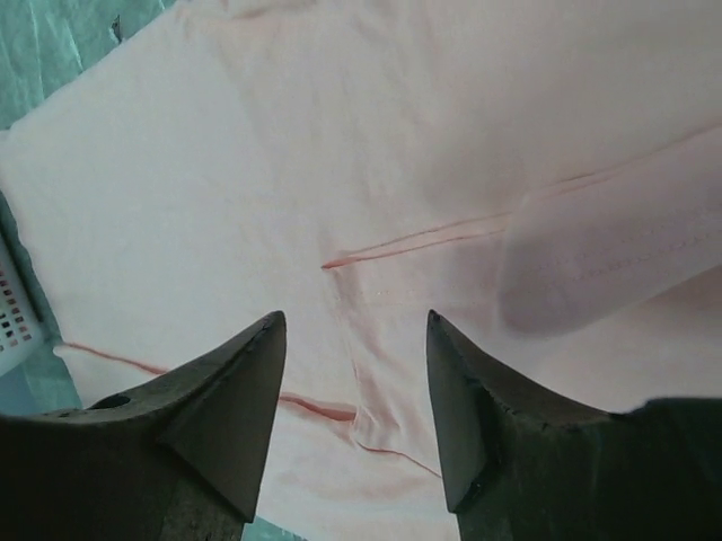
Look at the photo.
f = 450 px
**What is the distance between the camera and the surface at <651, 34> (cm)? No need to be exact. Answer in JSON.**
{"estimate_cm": 13}

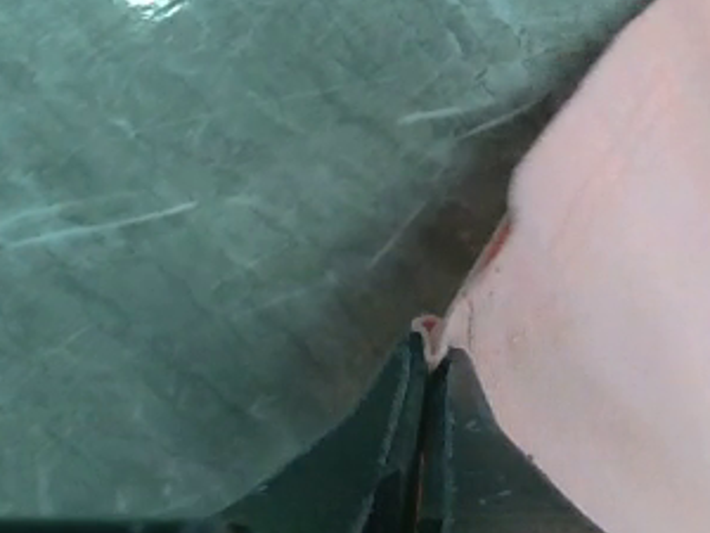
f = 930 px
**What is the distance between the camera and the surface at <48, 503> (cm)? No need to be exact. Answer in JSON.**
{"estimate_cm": 20}

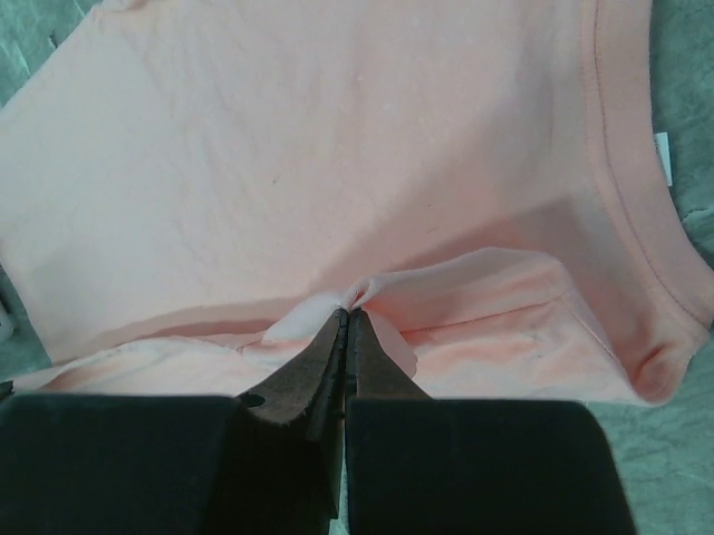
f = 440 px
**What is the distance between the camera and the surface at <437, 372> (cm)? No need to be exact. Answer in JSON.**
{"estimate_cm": 27}

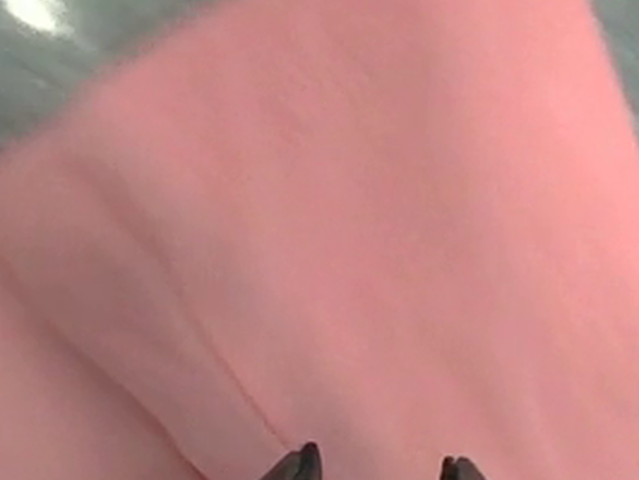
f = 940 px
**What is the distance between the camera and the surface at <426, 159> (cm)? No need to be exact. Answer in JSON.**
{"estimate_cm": 19}

